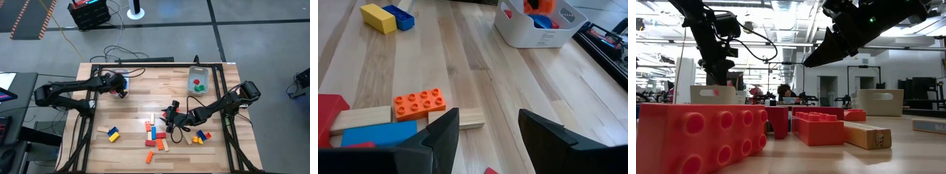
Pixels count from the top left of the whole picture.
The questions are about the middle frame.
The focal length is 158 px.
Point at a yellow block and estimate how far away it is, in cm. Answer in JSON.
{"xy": [377, 18], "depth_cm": 28.9}
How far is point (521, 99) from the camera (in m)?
0.28
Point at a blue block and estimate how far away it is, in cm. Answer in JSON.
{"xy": [379, 133], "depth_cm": 17.7}
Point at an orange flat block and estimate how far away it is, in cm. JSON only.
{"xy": [419, 102], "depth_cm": 20.7}
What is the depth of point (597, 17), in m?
3.21
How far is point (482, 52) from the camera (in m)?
0.34
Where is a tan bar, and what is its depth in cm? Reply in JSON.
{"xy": [465, 117], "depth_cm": 21.4}
